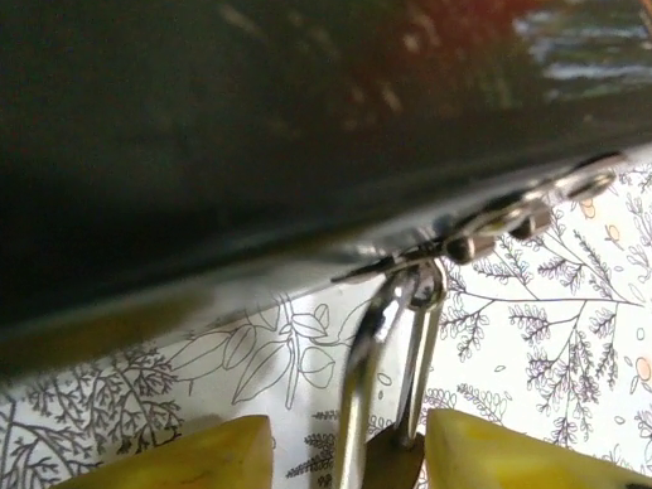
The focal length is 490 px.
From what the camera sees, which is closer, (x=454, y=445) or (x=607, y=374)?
(x=454, y=445)

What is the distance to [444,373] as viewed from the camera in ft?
0.434

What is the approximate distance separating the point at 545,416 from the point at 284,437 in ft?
0.285

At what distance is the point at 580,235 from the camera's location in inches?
7.28

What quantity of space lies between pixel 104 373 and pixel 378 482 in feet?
0.199

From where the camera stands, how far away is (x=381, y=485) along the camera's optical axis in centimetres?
10.4

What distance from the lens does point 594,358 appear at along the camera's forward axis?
16.6 centimetres

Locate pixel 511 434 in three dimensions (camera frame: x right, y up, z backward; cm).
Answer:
(3.0, -3.1, -7.8)

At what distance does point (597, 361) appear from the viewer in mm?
167

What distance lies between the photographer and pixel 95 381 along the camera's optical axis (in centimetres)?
9.2

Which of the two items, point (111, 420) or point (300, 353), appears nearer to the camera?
point (111, 420)

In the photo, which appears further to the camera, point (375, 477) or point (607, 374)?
point (607, 374)

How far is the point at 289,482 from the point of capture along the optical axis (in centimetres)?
10.3

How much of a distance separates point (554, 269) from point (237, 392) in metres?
0.122

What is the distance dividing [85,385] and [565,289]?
152 mm

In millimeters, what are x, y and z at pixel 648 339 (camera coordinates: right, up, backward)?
(127, -37, -187)

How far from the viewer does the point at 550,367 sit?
0.154 metres
